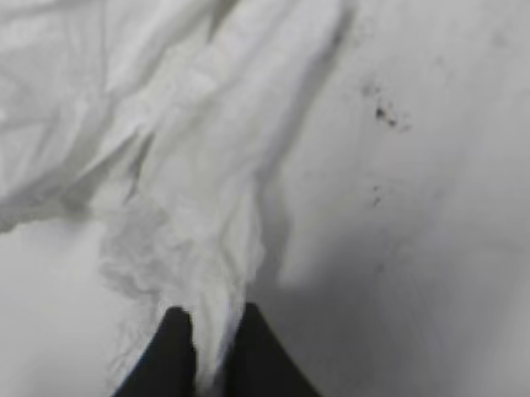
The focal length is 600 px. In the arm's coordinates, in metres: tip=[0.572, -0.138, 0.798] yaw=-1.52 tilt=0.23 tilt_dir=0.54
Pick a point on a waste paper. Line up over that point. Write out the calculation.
Waste paper: pixel (143, 129)
Spot straight below the gripper: (216, 340)
Gap right in the picture ≈ -0.014 m
Gap up in the picture ≈ 0.046 m
Picture right, in the arm's axes = (cos(yaw), sin(yaw)) = (cos(-1.52), sin(-1.52)) = (0.051, -0.999)
Picture up, in the arm's axes = (-sin(yaw), cos(yaw)) = (0.999, 0.051)
Move = gap right × picture right + gap up × picture up = -0.014 × (0.051, -0.999) + 0.046 × (0.999, 0.051) = (0.045, 0.016) m
Goal = tip + move = (0.572, -0.138) + (0.045, 0.016) = (0.617, -0.122) m
Length of the move = √(0.045² + 0.016²) = 0.048 m
Lined up before the move (within 0.02 m)? 0.048 ≥ 0.02, so no
